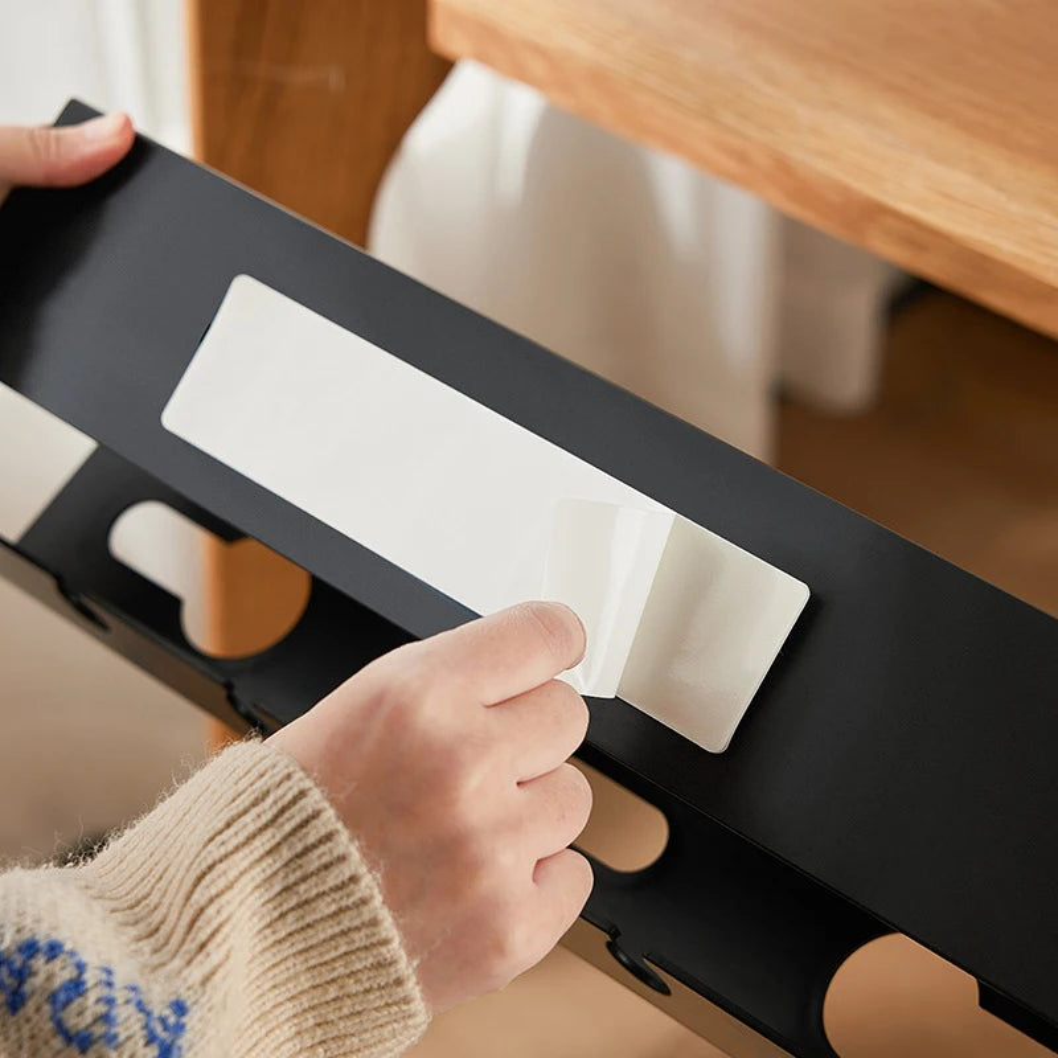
**Question:** What's the as-the-crow-flies distance from the adhesive backing liner @ 484,508 to the point at 795,845? Use mm.
**Answer:** 104 mm

**Question:** Would you say the adhesive backing liner lies more than 260 mm from where the camera is? Answer yes or no.
**Answer:** Yes

**Question:** For this image, is the point at 322,753 less than 300 mm away from the camera? Answer yes or no.
**Answer:** No

**Question:** How long would a straight line from the point at 322,753 to the point at 533,529 be? Use mm.
**Answer:** 71 mm

